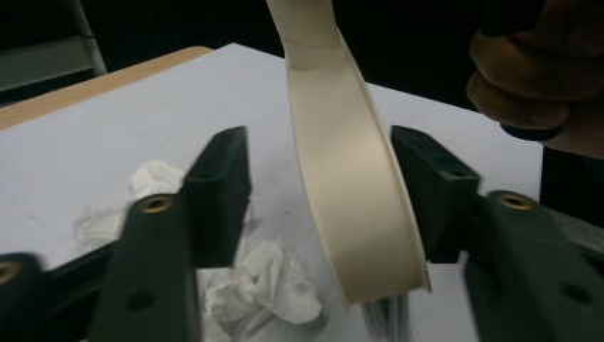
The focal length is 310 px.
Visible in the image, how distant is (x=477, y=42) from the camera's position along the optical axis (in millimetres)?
131

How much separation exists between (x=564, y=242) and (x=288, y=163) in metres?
0.254

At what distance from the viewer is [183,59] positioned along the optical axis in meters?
0.535

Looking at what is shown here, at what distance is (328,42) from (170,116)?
1.009ft

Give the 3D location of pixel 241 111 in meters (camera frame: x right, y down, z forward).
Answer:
(-0.072, -0.072, 0.377)

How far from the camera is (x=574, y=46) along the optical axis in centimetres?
11.0

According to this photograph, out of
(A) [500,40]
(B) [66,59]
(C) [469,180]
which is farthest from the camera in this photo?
(B) [66,59]

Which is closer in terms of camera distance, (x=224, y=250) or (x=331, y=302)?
(x=224, y=250)

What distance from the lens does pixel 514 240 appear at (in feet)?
0.199

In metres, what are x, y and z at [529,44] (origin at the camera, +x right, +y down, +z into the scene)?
(0.088, -0.048, 0.118)

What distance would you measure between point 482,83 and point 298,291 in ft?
0.512

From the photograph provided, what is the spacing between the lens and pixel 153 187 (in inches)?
10.65

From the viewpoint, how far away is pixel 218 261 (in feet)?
0.276

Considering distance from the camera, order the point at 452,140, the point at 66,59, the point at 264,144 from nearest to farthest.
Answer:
the point at 264,144 → the point at 452,140 → the point at 66,59

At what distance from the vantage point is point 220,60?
1.637 ft

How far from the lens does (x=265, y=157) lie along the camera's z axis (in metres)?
0.310

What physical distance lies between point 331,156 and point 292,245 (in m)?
0.162

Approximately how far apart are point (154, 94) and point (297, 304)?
333 millimetres

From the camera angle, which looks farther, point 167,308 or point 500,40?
point 500,40

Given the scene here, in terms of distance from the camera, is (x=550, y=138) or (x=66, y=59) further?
(x=66, y=59)

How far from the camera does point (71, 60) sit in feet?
4.618

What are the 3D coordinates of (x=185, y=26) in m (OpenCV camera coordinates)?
(-0.511, -0.643, 1.367)

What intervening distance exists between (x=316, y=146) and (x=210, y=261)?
0.042 m
